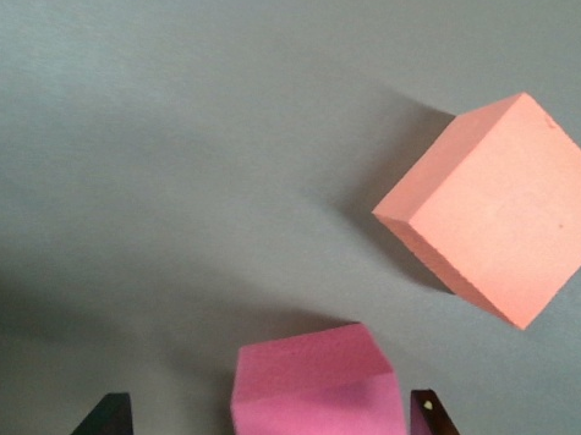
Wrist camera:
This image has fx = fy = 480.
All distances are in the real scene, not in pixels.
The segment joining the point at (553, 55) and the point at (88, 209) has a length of 23.3 cm.
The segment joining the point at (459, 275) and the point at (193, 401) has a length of 13.7 cm.
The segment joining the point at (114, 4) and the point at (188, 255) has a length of 11.8 cm.
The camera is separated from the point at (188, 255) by 22.2 cm.
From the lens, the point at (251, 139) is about 22.0 cm away.
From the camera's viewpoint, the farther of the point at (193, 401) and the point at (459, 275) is the point at (193, 401).
